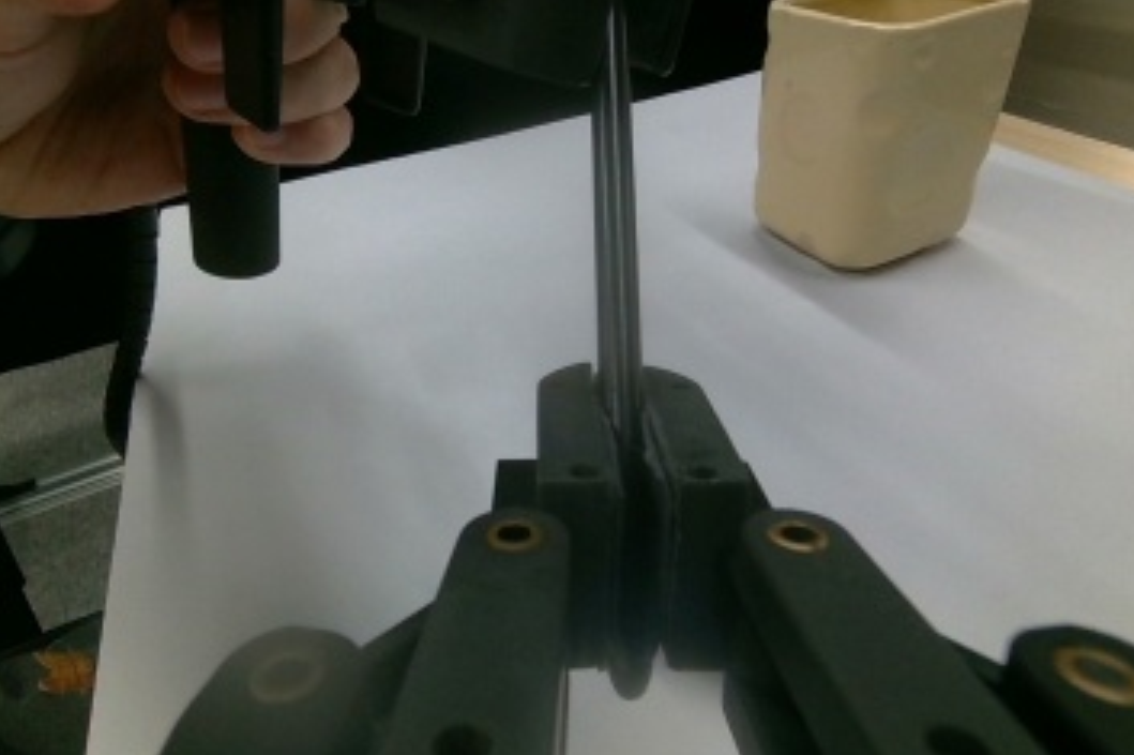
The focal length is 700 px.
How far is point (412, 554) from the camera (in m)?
0.23
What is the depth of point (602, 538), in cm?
7.8
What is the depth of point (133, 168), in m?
0.21
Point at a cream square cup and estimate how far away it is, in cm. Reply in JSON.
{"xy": [885, 75], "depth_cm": 26.6}
